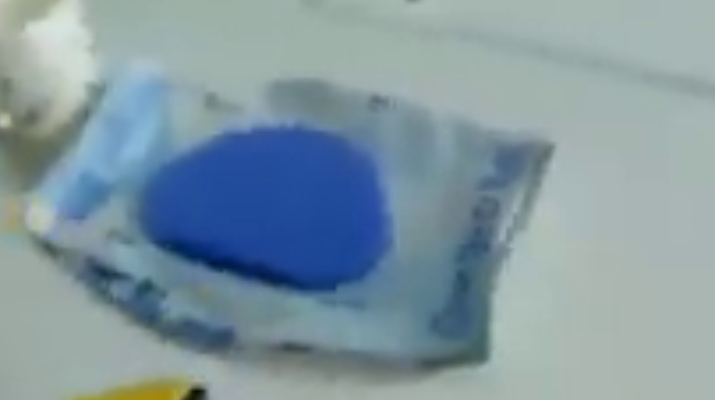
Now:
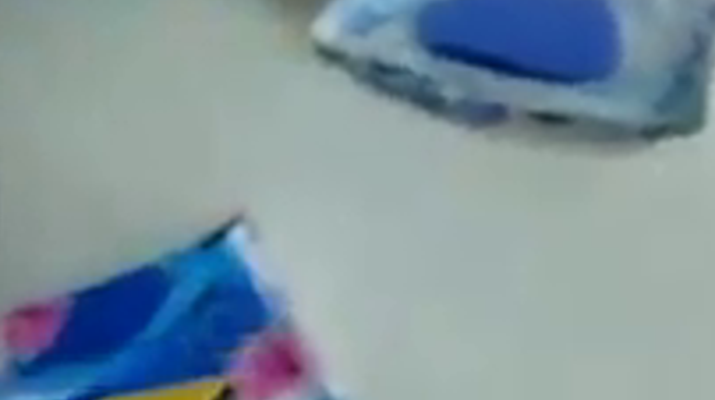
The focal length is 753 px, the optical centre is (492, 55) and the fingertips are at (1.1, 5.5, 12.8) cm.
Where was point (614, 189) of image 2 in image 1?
out of view
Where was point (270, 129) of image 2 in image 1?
out of view
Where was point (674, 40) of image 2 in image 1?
[456, 212]
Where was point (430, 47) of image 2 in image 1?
[154, 239]
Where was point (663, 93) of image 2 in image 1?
[442, 300]
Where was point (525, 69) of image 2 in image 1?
[265, 271]
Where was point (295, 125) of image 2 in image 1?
[13, 348]
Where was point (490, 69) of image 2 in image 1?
[223, 271]
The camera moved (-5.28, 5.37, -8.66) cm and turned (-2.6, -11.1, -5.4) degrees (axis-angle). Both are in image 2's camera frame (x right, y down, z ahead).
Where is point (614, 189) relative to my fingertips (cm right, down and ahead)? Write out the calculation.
Same point in image 1: out of view, so can't triangulate
Estimated depth ≈ 30.0 cm
Right of the camera ≈ 5.0 cm
Down from the camera ≈ 5.5 cm
Offset = (right, down, depth) − fingertips = (5.0, 5.5, 30.0) − (1.1, 5.5, 12.8) = (3.9, 0.0, 17.2) cm
Would the fingertips close on that exact spot? no
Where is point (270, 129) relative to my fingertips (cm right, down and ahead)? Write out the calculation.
Same point in image 1: out of view, so can't triangulate
Estimated depth ≈ 36.0 cm
Right of the camera ≈ -11.0 cm
Down from the camera ≈ 3.7 cm
Offset = (right, down, depth) − fingertips = (-11.0, 3.7, 36.0) − (1.1, 5.5, 12.8) = (-12.1, -1.8, 23.2) cm
Would the fingertips close on that exact spot? no
